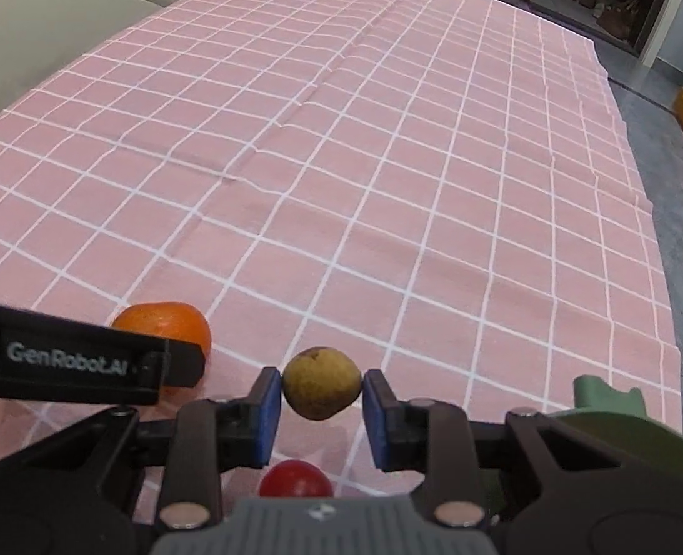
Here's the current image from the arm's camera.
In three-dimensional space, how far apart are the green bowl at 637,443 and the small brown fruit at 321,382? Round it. Approximately 12 cm.
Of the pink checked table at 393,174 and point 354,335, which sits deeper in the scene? The pink checked table at 393,174.
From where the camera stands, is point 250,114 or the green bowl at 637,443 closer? The green bowl at 637,443.
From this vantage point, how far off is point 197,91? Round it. Approximately 38 cm.
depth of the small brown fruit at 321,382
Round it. Approximately 14 cm.
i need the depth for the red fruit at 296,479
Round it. Approximately 17 cm.
